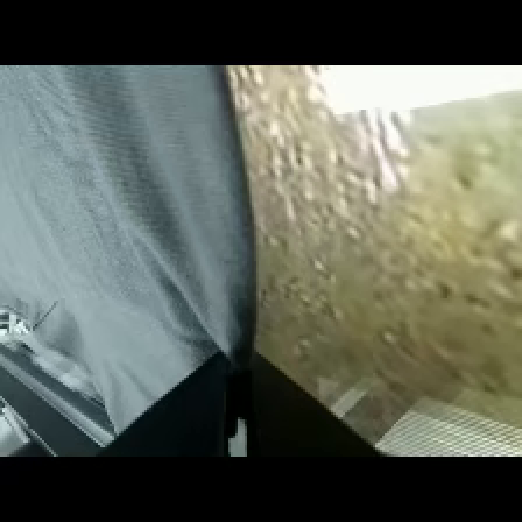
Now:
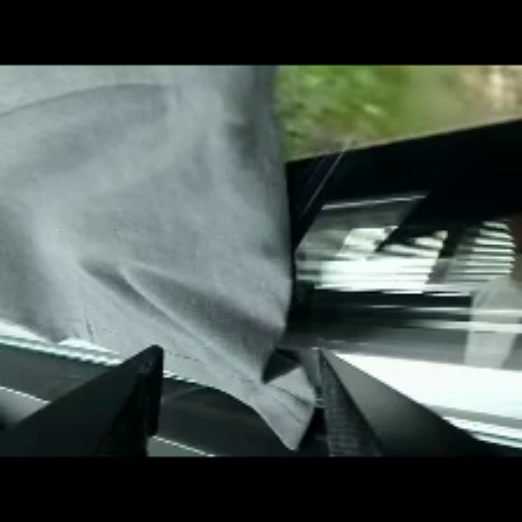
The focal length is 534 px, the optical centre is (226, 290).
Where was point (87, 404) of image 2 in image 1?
on the gripper
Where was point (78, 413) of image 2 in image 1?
on the gripper
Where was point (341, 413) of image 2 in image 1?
on the gripper
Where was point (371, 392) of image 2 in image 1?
on the gripper
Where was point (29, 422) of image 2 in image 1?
on the gripper
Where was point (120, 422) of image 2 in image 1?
on the gripper
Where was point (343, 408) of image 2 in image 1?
on the gripper
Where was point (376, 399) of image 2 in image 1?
on the gripper
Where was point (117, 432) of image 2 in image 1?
on the gripper
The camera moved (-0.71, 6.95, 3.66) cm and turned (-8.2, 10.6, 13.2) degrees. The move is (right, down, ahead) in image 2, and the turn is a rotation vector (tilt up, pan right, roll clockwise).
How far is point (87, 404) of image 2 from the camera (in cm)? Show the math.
Same point in image 1: it moves with the camera, so can't triangulate
Depth: about 14.3 cm
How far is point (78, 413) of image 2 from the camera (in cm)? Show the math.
Same point in image 1: it moves with the camera, so can't triangulate
Depth: about 13.7 cm
